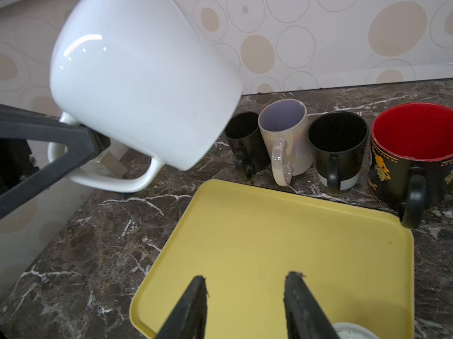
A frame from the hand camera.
> Going by the picture alone, is the yellow tray at column 249, row 233 up or down from the black mug at column 338, row 131? One word.
down
> left or right: which way does the yellow tray at column 249, row 233 go to reach the white mug at column 141, row 80?
left
> vertically in the picture, does the white mug at column 141, row 80 go down or up to reach the yellow tray at column 249, row 233?
down
> Pretend the robot grabs the black mug at column 338, row 131 and brings it to the white mug at column 141, row 80. Does the gripper carry it left or right in the frame?
left
> The white mug at column 141, row 80 stays put; to reach it, must the black mug at column 338, row 131 move farther from the camera or closer to it?
closer
